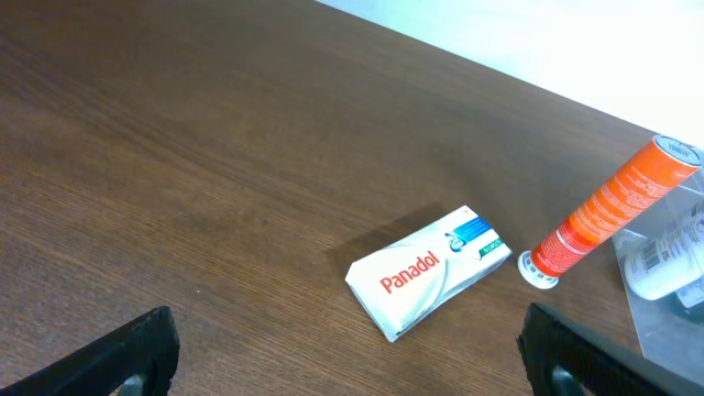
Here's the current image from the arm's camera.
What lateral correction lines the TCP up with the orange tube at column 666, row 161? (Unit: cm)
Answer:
17.6 cm right.
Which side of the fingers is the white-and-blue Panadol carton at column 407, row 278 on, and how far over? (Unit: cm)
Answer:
3.6 cm right.
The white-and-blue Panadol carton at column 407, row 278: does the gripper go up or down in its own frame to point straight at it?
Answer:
Down.
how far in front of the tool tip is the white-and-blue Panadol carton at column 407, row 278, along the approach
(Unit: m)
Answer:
0.114 m.
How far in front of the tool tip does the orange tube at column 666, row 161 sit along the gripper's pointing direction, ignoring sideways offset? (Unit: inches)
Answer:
4.6 in.
